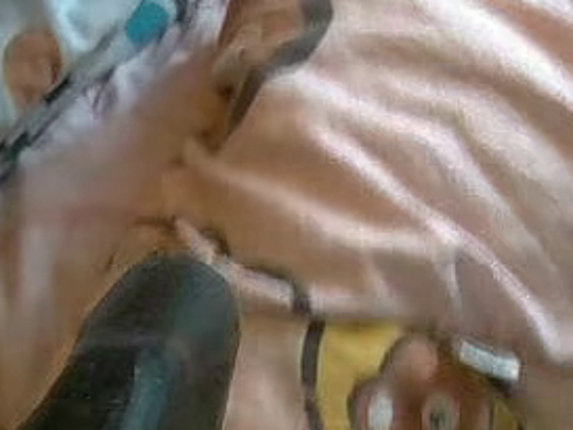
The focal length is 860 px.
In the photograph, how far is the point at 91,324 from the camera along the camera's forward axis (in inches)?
3.40

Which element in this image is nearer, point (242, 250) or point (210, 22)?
point (242, 250)

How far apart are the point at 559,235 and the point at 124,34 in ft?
0.747

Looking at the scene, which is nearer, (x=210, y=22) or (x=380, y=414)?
(x=380, y=414)

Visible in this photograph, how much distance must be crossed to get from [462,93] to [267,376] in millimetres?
111

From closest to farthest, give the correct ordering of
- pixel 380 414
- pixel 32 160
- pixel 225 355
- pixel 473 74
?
pixel 225 355, pixel 380 414, pixel 473 74, pixel 32 160

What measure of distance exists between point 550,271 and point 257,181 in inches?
3.61

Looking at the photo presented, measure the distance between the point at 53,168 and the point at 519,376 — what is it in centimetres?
20.8

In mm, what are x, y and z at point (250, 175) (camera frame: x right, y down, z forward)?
(-11, -12, 256)

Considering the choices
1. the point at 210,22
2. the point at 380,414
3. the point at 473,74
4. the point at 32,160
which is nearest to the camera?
the point at 380,414

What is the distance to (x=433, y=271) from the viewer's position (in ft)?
0.772

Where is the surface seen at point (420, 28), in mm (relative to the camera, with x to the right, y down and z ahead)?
(45, -62, 283)

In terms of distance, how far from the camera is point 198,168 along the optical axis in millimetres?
277

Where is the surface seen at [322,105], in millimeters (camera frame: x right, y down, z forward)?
(11, -33, 262)

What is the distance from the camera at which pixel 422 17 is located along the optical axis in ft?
0.943

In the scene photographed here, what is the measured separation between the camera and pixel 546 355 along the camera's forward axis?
241 millimetres

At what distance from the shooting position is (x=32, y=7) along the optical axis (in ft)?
1.205

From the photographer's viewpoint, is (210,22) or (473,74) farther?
(210,22)

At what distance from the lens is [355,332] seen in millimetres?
228

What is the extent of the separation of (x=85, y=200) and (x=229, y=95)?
0.076 m

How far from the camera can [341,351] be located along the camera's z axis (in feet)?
0.742

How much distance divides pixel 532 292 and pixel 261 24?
0.136 metres

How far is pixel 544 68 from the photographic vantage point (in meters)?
0.272
